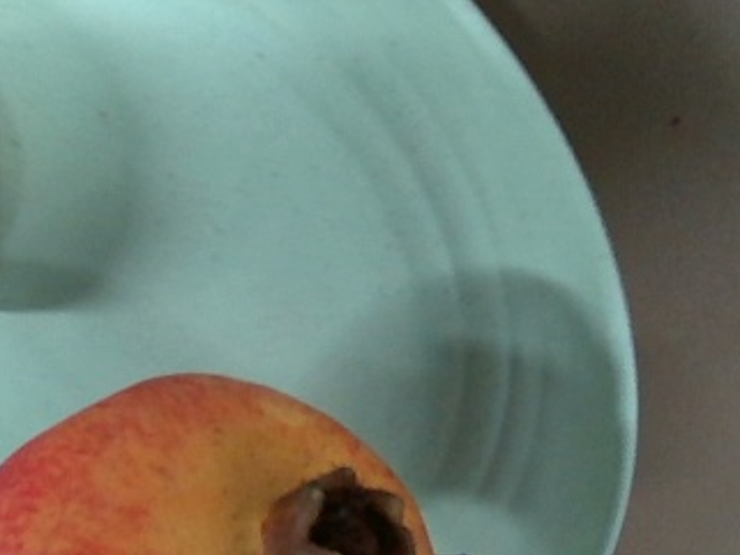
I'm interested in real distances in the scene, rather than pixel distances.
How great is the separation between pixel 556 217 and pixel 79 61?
0.097 m

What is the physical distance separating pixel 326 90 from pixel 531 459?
0.265ft

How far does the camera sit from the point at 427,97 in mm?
155

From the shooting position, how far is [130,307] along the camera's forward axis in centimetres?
19.6

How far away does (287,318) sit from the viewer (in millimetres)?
187

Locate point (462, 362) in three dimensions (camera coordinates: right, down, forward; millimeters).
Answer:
(18, 17, 180)

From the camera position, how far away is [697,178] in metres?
0.159

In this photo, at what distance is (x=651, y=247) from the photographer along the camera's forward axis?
0.166 metres

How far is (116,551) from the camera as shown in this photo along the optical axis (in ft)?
0.366

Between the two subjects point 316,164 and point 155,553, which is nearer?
point 155,553

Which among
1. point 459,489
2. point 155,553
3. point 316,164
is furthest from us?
point 459,489

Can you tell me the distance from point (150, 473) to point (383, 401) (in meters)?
0.078

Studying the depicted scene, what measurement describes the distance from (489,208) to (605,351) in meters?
0.031

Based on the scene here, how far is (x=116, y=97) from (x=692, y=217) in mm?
110

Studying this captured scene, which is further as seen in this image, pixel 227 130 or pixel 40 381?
pixel 40 381

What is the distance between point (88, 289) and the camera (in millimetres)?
197

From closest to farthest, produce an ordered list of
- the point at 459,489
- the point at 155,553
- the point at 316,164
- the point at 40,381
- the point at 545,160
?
the point at 155,553
the point at 545,160
the point at 316,164
the point at 459,489
the point at 40,381

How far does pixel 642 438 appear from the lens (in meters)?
0.182

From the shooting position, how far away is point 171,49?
16.7cm

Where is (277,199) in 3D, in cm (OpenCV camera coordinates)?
(-1.8, -1.6, 17.6)

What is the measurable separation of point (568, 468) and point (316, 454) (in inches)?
2.49

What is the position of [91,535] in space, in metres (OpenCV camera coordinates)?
(-0.036, 0.033, 0.112)

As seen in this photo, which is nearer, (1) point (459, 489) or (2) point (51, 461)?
(2) point (51, 461)
